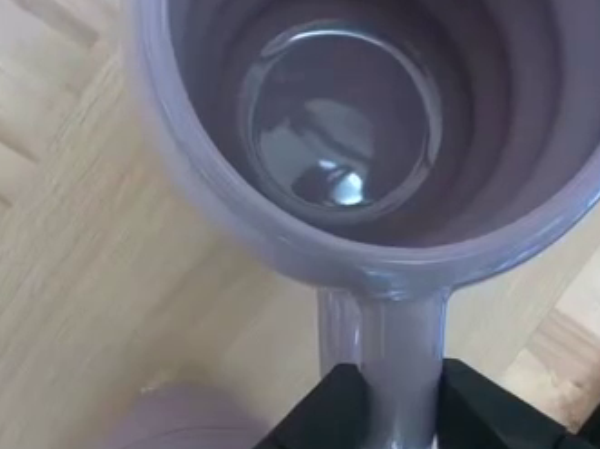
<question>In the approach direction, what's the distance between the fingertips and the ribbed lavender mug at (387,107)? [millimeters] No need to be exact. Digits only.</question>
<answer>65</answer>
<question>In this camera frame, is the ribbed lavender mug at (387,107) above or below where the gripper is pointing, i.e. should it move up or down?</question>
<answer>up</answer>
